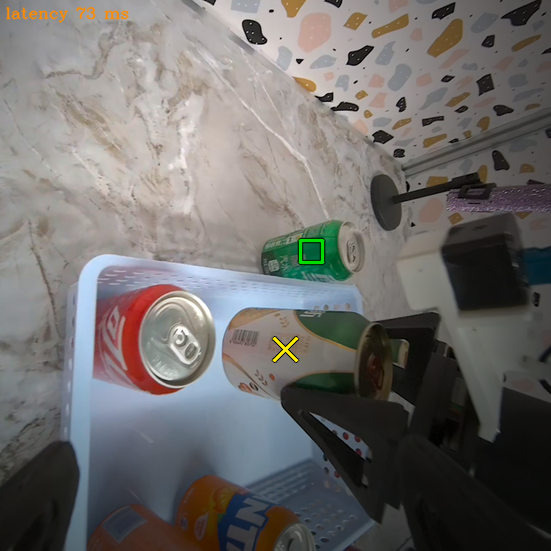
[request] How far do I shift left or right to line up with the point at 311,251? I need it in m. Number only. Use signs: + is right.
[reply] +0.082
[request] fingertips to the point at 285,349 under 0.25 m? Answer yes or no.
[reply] yes
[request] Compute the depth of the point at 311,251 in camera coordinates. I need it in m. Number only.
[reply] 0.362
